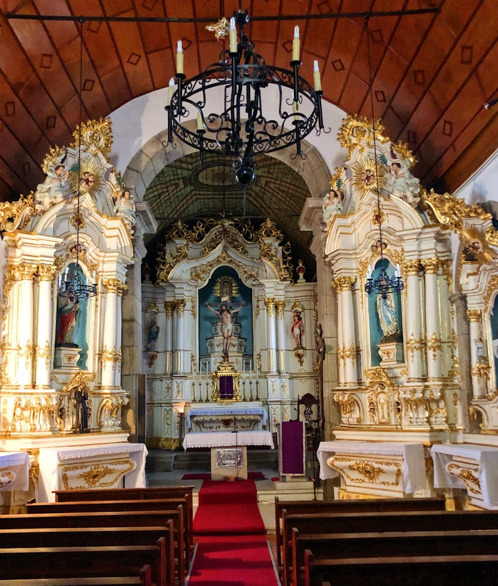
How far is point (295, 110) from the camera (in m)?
5.414
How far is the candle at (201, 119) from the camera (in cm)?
555.9
